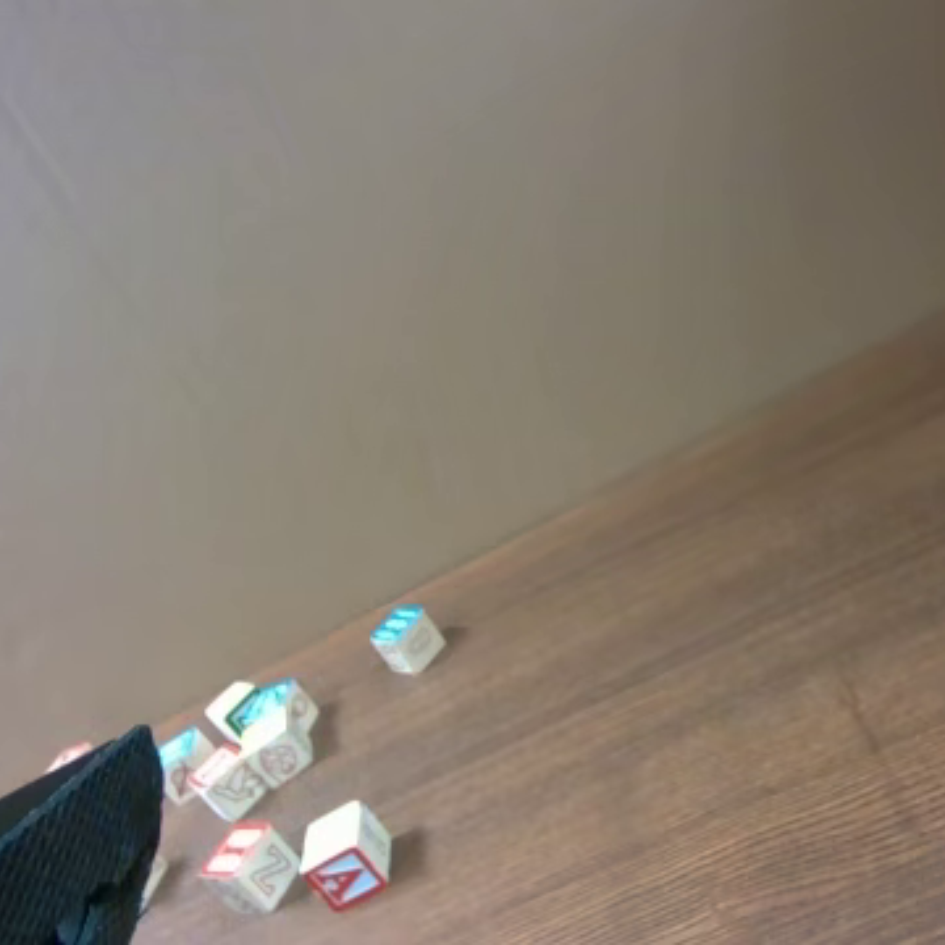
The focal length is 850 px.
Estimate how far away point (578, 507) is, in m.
0.627
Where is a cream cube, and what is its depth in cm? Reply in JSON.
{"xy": [250, 870], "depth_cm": 40.5}
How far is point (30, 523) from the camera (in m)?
0.613
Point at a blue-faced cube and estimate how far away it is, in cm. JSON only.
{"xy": [187, 749], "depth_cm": 54.3}
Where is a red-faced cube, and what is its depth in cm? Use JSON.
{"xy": [350, 843], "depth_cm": 37.8}
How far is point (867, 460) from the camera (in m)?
0.491
